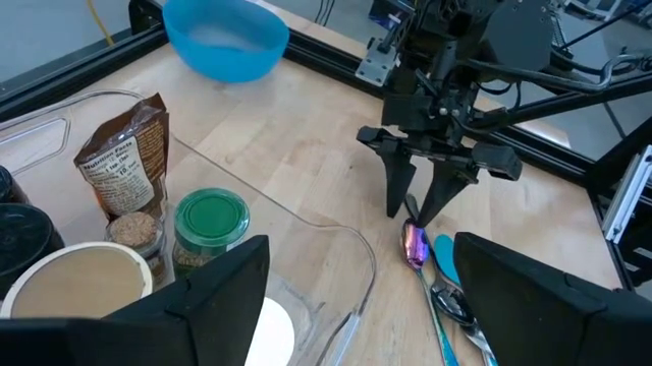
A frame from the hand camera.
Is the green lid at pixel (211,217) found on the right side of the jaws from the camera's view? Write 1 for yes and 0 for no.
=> 0
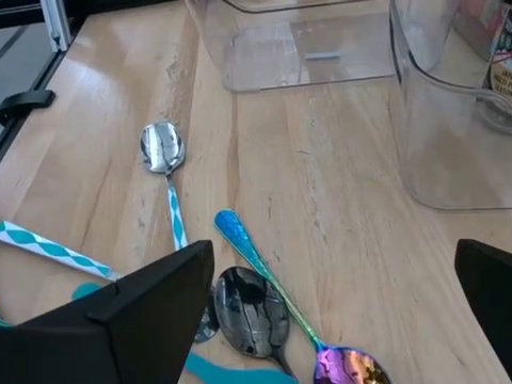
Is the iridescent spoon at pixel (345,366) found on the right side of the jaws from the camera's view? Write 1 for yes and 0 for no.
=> 1
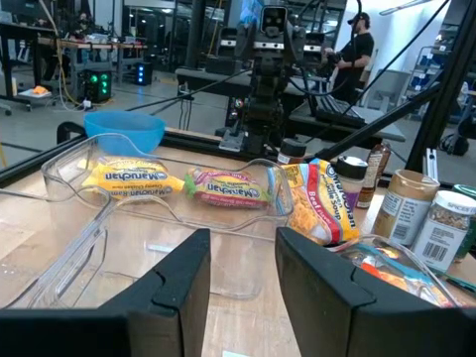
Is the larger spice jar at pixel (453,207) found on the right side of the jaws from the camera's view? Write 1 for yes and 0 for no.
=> 1
